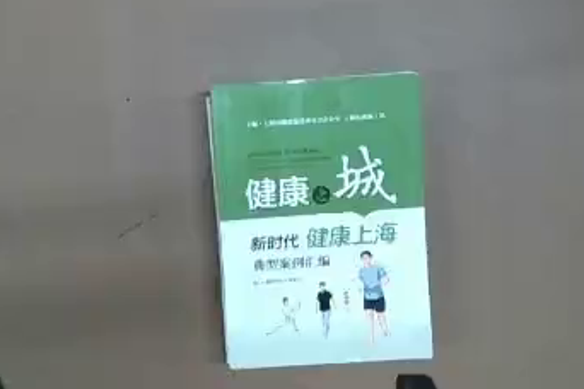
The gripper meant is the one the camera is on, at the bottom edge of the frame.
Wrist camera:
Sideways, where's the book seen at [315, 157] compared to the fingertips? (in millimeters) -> 67 to the right
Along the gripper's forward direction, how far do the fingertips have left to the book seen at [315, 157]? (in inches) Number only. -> 15.7
